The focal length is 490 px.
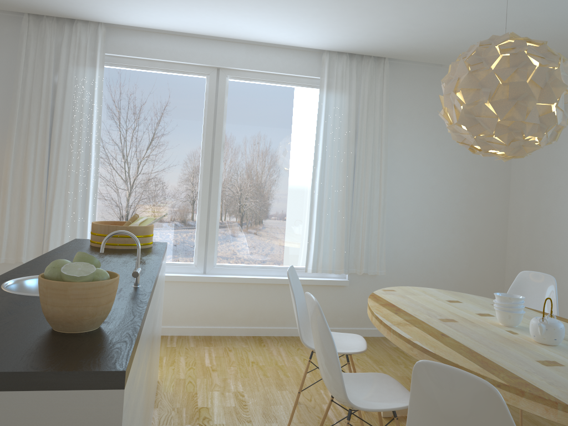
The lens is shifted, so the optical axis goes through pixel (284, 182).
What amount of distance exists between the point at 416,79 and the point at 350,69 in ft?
2.30

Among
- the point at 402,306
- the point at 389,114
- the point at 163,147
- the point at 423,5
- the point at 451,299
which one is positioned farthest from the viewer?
the point at 389,114

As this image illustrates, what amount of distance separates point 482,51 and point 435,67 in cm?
268

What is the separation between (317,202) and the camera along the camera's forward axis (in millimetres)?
4599

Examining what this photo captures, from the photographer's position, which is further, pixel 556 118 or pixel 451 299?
pixel 451 299

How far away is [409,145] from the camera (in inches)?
192

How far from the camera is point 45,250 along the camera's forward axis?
13.4 feet

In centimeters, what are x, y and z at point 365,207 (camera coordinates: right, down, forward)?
(78, 25, 468)

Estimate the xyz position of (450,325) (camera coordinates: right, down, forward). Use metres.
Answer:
(0.85, 0.73, 2.50)

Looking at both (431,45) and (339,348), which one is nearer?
(339,348)

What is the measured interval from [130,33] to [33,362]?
149 inches

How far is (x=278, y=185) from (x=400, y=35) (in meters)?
1.73

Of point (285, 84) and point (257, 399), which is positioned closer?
point (257, 399)

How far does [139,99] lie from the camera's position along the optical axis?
14.6 ft

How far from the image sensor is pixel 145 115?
4467 mm

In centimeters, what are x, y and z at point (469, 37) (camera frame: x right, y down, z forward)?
(152, -118, 401)

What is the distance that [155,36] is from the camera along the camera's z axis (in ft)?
14.4

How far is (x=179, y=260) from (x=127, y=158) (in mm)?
1047

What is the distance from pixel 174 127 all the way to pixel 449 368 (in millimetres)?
3623

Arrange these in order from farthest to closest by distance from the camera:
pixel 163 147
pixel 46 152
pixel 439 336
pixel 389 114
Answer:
pixel 389 114
pixel 163 147
pixel 46 152
pixel 439 336

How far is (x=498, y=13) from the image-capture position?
3459 mm

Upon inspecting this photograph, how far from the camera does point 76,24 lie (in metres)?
4.21

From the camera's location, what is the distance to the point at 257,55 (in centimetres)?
458
